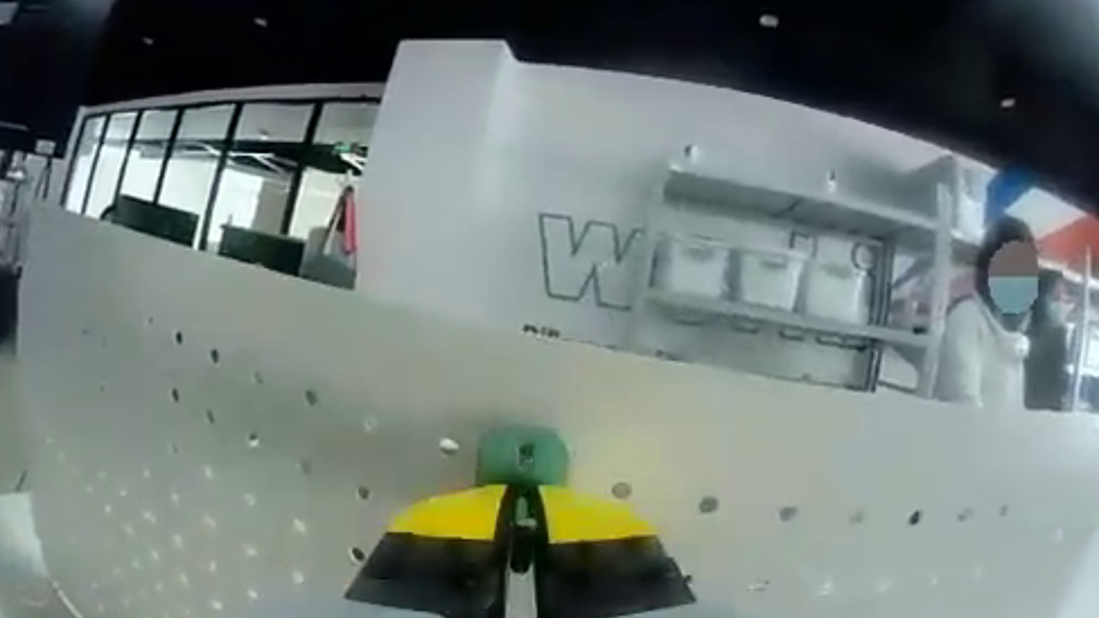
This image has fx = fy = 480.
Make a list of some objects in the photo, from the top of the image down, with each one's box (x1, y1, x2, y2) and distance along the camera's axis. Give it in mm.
- metal wall shelf: [663, 165, 937, 244]; 1938 mm
- black computer monitor: [106, 194, 199, 246]; 2287 mm
- black computer monitor: [219, 226, 305, 275]; 2838 mm
- white storage bin: [654, 237, 731, 298]; 1885 mm
- white storage bin: [736, 248, 808, 311]; 1797 mm
- white storage bin: [801, 262, 867, 323]; 1750 mm
- metal wall shelf: [648, 289, 930, 350]; 1901 mm

